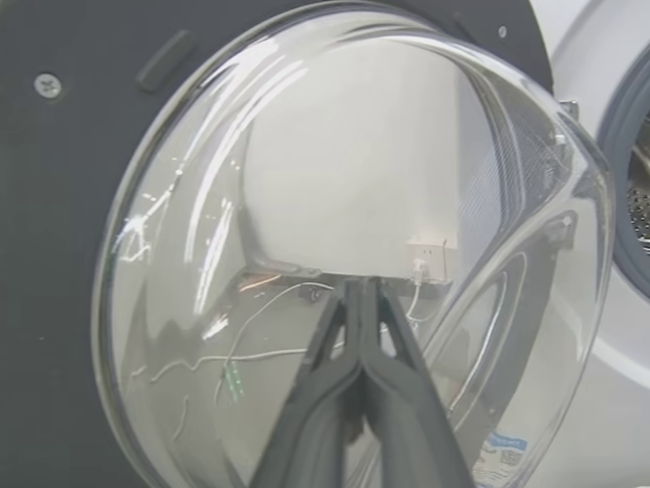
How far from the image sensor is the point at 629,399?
487 millimetres

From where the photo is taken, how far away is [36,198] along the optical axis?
0.171m

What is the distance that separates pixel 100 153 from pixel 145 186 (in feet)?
0.059

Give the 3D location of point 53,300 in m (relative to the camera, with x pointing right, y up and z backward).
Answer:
(-0.094, -0.020, -0.179)

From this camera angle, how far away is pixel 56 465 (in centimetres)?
18.7

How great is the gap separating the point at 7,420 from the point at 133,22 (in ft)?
0.475

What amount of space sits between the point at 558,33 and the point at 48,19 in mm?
382

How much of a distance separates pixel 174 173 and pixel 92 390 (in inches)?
3.39

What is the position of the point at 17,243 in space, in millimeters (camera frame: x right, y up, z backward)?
(-100, 0, -170)

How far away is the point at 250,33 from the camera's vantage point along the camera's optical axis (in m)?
0.204

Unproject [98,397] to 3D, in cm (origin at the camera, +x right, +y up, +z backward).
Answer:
(-8.4, -5.8, -19.1)

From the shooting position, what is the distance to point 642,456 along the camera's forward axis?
1.662 ft

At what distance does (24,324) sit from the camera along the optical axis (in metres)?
0.175

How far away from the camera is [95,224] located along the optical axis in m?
0.183

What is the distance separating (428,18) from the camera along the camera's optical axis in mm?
263

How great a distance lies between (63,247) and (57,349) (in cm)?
3.6

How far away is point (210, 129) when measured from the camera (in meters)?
0.193

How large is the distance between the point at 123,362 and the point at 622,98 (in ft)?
1.447
